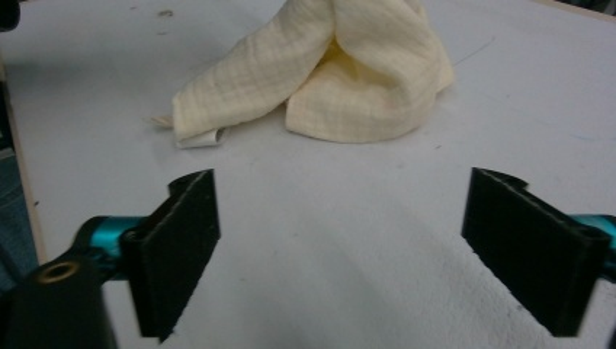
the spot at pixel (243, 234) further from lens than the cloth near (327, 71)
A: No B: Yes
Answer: A
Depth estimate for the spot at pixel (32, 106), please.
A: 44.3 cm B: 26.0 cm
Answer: B
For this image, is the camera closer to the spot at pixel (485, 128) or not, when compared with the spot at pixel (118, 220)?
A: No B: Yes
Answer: A
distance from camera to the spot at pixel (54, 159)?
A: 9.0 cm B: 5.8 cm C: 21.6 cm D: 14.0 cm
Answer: C
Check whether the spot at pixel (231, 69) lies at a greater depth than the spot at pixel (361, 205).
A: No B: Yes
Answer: B
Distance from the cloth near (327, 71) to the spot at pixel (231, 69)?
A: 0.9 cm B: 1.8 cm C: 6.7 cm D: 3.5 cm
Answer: C
